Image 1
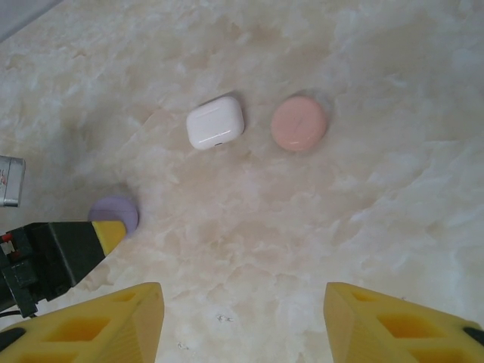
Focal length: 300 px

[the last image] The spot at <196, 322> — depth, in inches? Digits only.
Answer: 11.1
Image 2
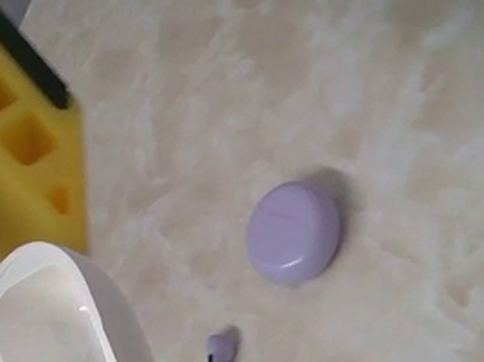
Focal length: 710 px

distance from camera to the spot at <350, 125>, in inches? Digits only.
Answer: 13.8
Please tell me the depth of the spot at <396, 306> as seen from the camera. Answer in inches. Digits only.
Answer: 11.7
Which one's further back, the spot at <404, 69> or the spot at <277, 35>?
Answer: spot at <277, 35>
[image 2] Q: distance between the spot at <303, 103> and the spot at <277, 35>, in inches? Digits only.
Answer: 2.2
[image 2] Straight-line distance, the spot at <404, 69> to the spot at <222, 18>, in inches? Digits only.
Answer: 6.2
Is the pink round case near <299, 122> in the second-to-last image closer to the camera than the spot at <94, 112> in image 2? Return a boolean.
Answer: true
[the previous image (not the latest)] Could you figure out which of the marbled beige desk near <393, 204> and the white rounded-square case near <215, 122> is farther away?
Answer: white rounded-square case
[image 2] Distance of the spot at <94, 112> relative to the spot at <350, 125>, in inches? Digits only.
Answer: 9.9
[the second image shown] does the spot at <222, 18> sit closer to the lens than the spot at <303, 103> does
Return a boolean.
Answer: false
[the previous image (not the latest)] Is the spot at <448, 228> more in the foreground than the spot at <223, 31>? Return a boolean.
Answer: true
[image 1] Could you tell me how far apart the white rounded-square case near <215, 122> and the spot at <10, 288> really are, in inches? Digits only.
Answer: 8.3
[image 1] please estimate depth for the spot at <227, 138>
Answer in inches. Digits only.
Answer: 11.3
